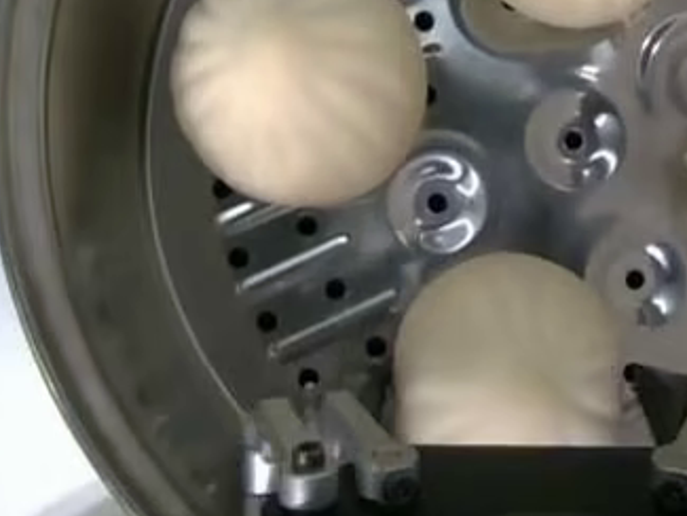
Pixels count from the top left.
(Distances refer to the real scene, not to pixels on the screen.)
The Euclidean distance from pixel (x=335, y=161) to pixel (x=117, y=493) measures ten centimetres.
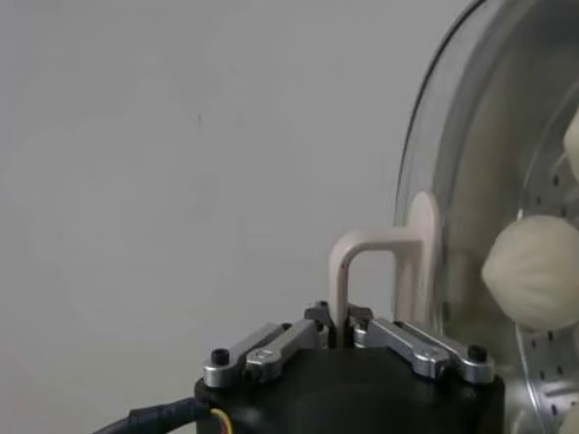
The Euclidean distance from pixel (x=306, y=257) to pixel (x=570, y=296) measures thirty centimetres.
